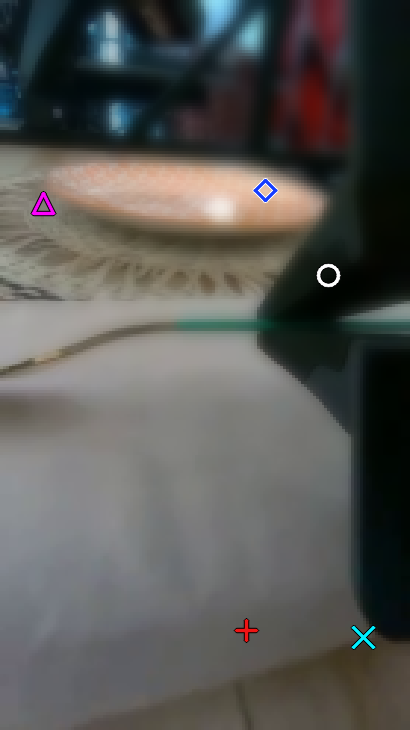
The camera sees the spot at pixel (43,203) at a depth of 29.5 centimeters.
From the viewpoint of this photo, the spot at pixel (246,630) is 6.7 centimeters away.
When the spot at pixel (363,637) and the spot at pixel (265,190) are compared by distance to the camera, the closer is the spot at pixel (363,637).
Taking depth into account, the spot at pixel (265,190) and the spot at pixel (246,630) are 34.8 centimeters apart.
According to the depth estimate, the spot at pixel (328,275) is 6.3 centimeters from the camera.
